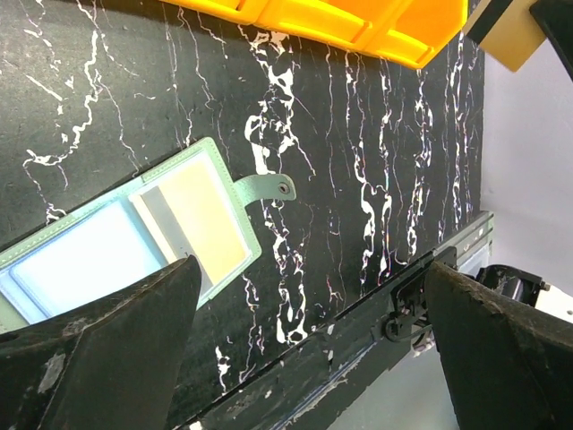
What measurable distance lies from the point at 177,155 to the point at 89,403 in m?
0.194

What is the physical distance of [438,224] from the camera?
22.67 inches

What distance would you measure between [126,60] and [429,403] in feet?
2.199

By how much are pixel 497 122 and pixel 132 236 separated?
0.686 m

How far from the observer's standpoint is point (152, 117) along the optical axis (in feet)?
0.810

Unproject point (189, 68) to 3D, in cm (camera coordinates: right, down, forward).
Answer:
(-6.3, -9.6, 26.0)

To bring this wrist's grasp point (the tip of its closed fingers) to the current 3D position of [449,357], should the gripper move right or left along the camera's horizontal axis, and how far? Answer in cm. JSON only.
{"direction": "right", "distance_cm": 4.2}

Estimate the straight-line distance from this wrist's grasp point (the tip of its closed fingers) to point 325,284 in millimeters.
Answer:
252

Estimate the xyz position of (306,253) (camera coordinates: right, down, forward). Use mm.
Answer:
(20, 36, 366)

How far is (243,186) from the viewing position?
0.984 feet

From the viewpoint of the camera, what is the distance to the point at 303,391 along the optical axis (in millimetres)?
390

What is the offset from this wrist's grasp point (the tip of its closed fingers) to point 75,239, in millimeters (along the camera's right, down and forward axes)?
(-124, -6, 70)

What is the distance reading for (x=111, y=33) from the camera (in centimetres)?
22.5

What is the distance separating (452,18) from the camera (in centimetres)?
37.6

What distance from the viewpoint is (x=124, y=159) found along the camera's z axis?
0.781 ft

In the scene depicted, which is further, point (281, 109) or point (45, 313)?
point (281, 109)

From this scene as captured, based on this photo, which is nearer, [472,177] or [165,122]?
[165,122]

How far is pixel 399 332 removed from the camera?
0.507 metres

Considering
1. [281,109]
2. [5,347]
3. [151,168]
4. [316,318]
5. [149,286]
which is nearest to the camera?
[5,347]

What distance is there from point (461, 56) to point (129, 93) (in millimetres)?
517

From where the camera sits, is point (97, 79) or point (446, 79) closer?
point (97, 79)

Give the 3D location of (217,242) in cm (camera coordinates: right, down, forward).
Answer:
(-4.9, 2.0, 28.0)

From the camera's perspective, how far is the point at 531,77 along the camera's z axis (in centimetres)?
63.0

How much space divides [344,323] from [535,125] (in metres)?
0.515

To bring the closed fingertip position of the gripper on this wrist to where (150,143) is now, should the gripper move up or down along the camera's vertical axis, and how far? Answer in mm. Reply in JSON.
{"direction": "up", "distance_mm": 64}

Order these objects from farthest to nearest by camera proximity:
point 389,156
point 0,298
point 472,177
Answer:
1. point 472,177
2. point 389,156
3. point 0,298

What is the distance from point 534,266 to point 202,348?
690 millimetres
